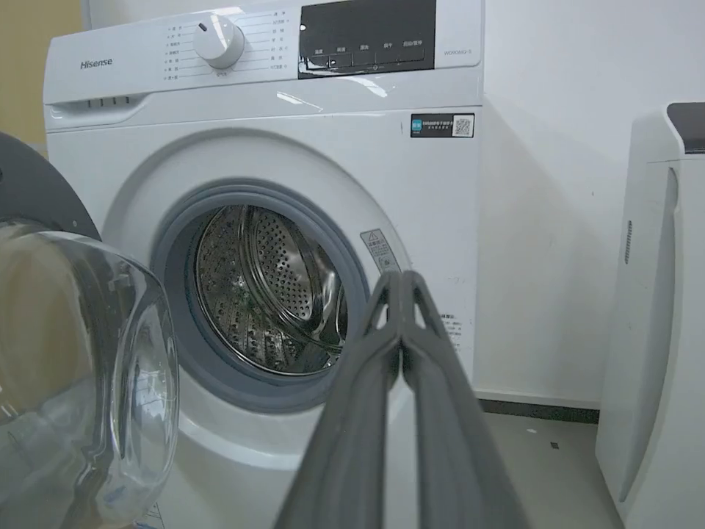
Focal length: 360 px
### Pick the nearer of the point at (258, 319) and the machine seen at (293, 146).
machine seen at (293, 146)

### How far from the camera would you say the point at (4, 106) is? (Unit: centimeters)
94.3

### What's the range from the camera to the point at (213, 150)? (Unit: centimeters)
48.5

### Tell me the distance from the viewpoint to the point at (627, 334). (Unit: centimeters)
60.3

### Can you estimate how far the machine seen at (293, 146) is from the point at (640, 358)? (Unit: centimeters)
64.0

### For this image, determine the depth of the point at (565, 83). (Unit: centimeters)
73.6

